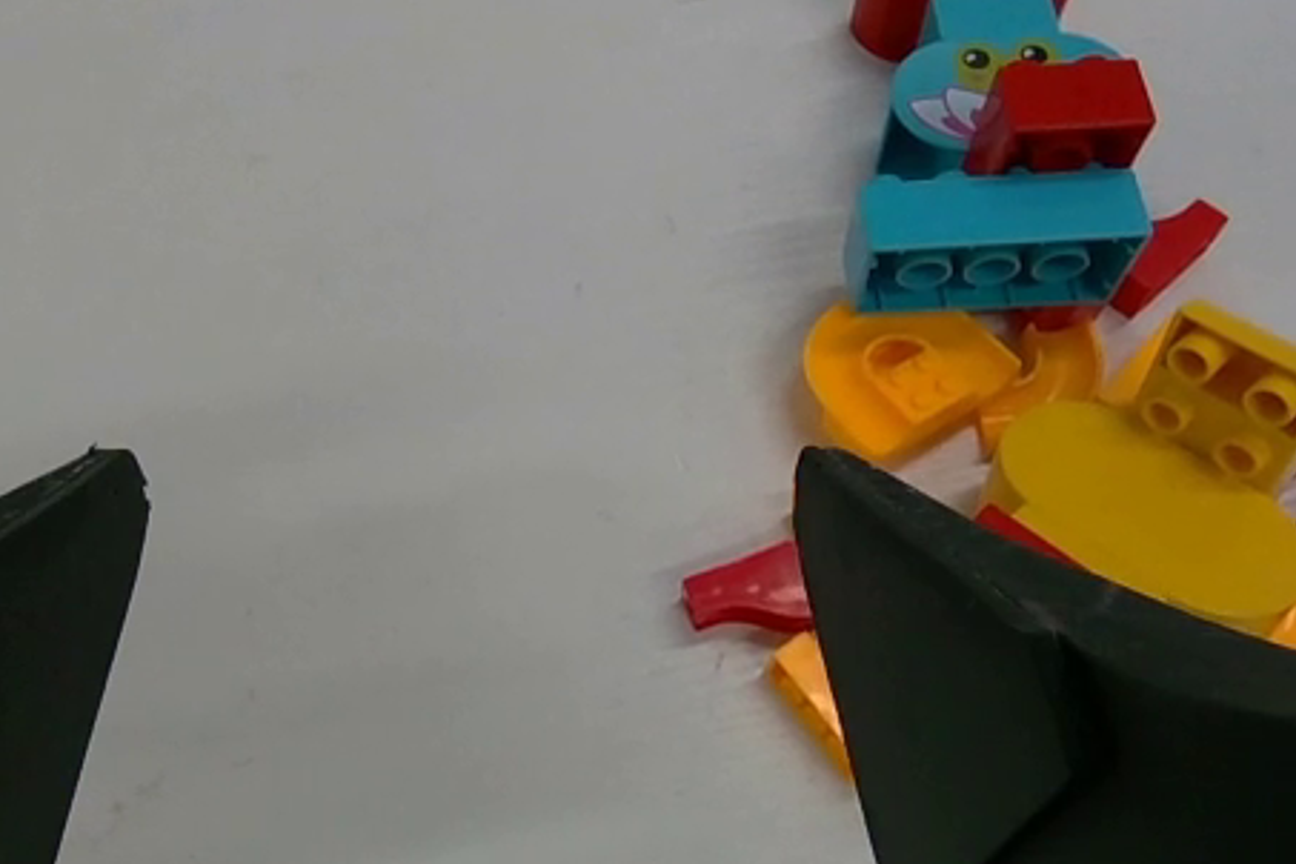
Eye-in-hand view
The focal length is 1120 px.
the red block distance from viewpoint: 25.2 centimetres
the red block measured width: 2.5 centimetres
